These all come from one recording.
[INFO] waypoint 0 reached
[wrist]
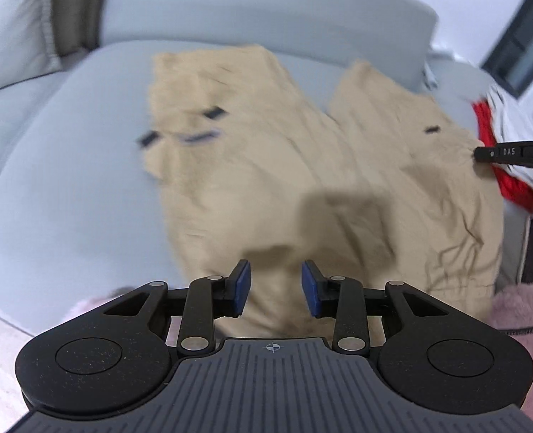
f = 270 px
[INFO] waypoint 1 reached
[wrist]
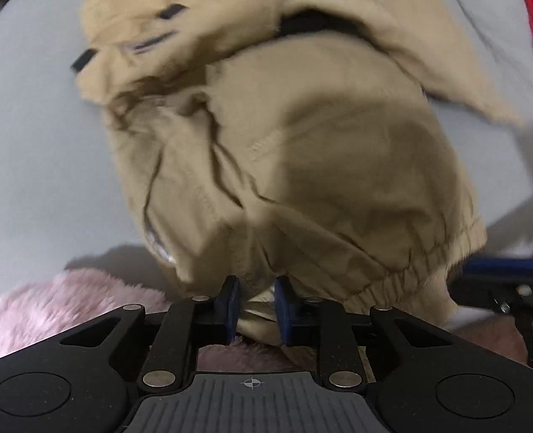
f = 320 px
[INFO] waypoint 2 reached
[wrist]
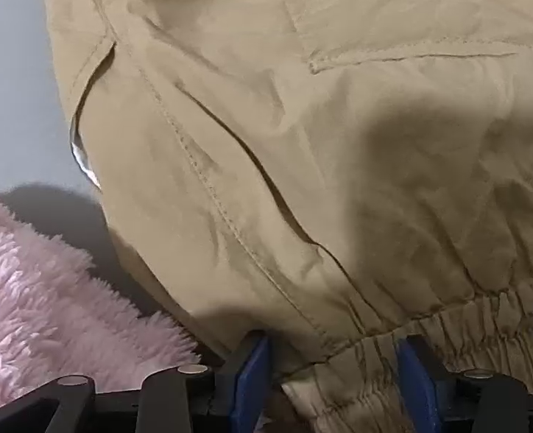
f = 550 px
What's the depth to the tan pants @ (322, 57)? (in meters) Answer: Approximately 0.159 meters
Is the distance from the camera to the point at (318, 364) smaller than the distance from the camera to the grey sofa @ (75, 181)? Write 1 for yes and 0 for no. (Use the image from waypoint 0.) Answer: 1
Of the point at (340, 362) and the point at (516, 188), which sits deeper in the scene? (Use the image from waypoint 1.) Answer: The point at (516, 188)
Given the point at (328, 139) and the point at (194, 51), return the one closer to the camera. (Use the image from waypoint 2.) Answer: The point at (328, 139)
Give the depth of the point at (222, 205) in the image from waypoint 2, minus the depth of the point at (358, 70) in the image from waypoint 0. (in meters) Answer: -0.324 meters
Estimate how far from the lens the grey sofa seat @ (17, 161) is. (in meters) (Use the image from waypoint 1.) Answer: Approximately 0.192 meters
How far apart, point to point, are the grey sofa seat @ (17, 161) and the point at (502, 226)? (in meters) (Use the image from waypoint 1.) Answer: Approximately 0.406 meters
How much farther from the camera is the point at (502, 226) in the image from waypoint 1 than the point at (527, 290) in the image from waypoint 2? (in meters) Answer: 0.057 meters
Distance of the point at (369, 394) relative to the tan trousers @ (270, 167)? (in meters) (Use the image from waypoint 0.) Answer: Approximately 0.271 meters
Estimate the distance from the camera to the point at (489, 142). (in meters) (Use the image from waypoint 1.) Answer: Approximately 0.244 meters
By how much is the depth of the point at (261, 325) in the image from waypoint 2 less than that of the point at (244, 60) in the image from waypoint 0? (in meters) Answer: 0.275 meters
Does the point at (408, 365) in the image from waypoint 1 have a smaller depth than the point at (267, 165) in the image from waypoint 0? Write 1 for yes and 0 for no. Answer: 1
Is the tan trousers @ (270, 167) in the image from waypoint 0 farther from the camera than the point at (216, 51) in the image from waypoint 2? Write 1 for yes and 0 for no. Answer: 1
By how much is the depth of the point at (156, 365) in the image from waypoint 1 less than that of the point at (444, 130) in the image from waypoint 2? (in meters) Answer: 0.080 meters
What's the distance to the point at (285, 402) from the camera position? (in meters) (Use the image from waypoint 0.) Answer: Approximately 0.043 meters
